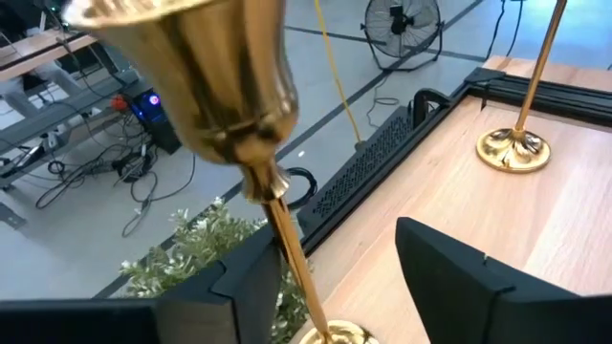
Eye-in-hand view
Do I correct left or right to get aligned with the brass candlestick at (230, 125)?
Left.
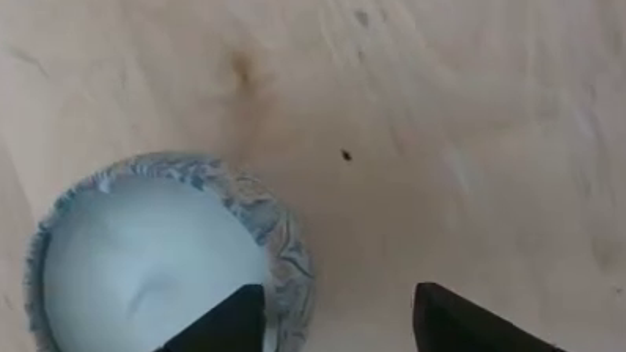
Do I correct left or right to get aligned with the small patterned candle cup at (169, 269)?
Left.
